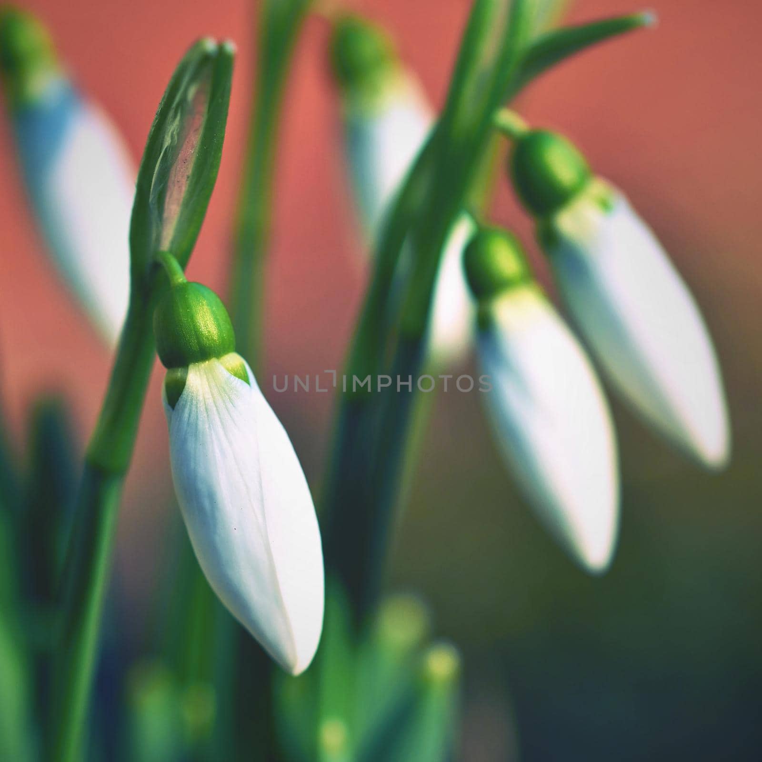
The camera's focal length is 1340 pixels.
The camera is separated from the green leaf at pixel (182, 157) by 8 centimetres.
